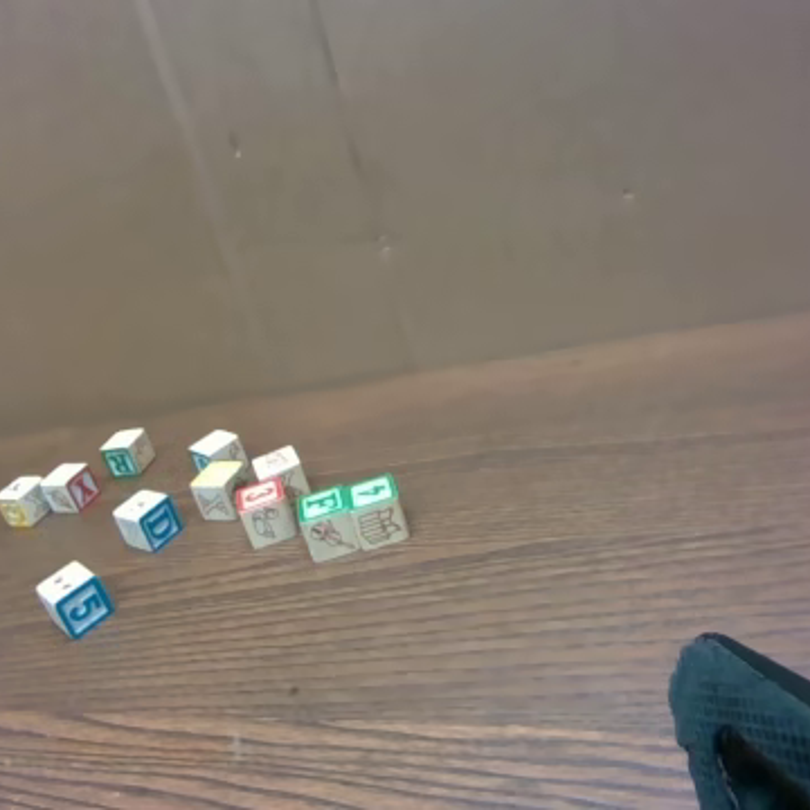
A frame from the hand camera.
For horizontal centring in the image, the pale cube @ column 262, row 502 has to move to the right.
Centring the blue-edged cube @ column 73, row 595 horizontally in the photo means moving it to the right.
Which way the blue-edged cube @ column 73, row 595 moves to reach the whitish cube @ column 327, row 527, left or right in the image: right.
